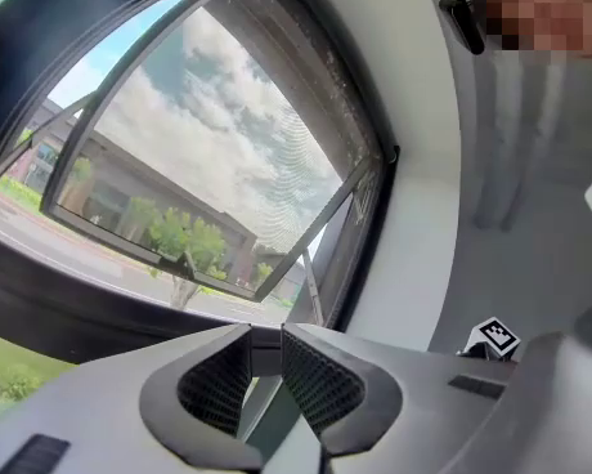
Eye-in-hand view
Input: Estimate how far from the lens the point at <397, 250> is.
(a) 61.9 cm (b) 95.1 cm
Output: a
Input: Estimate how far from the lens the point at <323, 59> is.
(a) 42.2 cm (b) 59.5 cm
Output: a
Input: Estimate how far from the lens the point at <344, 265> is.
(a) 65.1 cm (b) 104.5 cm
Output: a
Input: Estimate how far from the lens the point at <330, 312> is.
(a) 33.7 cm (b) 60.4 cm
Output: b
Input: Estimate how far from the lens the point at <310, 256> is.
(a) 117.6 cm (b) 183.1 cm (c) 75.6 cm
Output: c
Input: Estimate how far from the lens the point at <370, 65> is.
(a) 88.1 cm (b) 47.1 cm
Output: b
